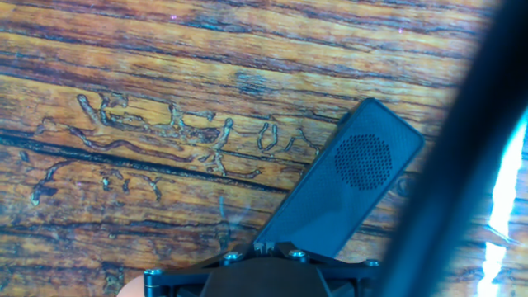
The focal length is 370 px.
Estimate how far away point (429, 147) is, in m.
0.348
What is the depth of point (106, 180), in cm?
33.4
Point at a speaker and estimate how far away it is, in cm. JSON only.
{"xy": [374, 143], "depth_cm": 28.7}
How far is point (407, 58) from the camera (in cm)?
33.7
